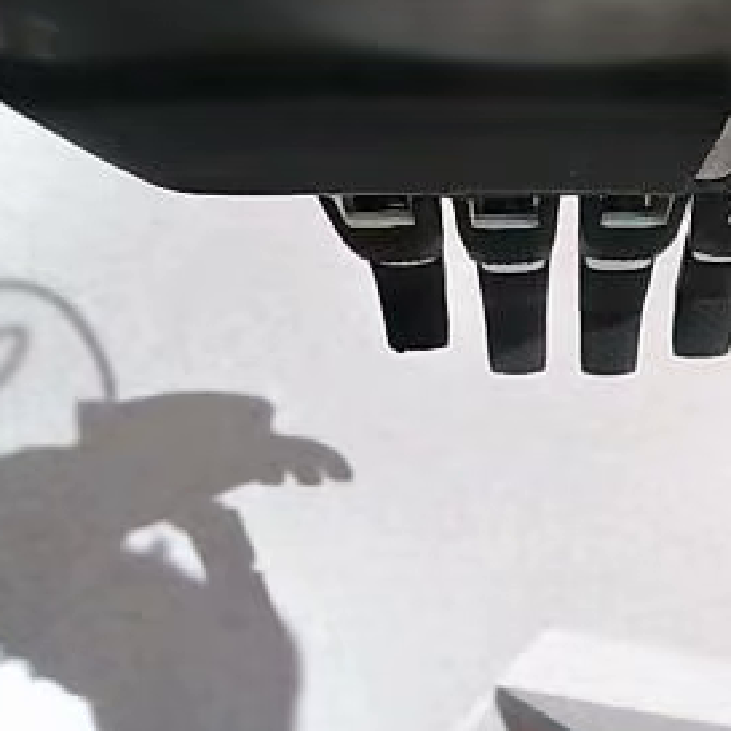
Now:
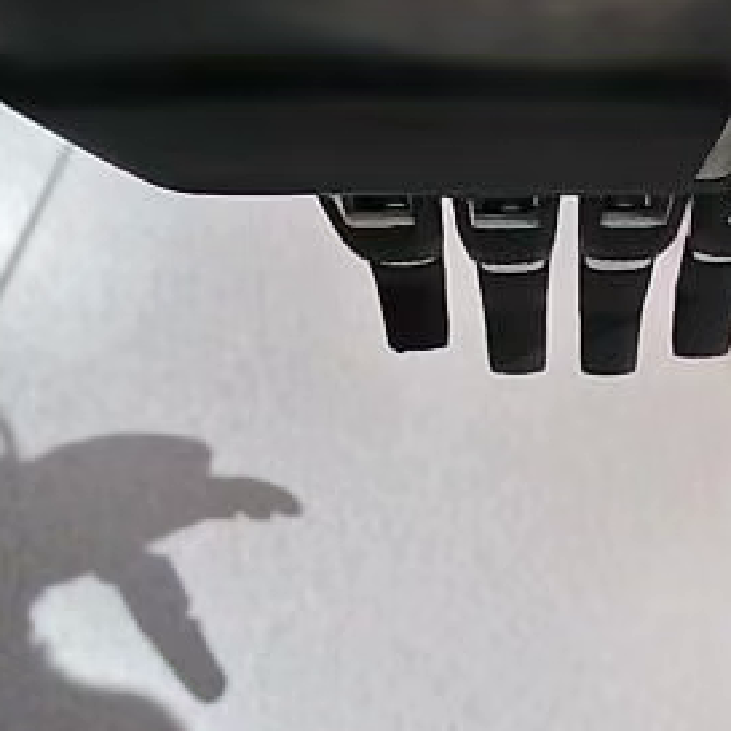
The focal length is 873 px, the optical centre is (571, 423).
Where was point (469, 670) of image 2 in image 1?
[448, 447]
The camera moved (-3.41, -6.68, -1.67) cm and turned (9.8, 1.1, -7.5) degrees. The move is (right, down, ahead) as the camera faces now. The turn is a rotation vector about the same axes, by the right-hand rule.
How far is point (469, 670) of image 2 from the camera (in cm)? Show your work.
In image 1: (448, 447)
Lens distortion: small
Corrected for the turn = (448, 447) rotated by (-9.8, -1.1, 7.5) degrees = (416, 581)
Disparity in y = 581 - 670 = -89 px
Pixels from centre = 581 - 423 = 158 px
Depth = (focal length * move down - pixels from centre * move ahead) / disparity = (873 * (-6.68) - 158 * (-1.67)) / (-89) = (-5831.64 - (-263.86)) / (-89) = -5567.78 / (-89) = 62.6 cm
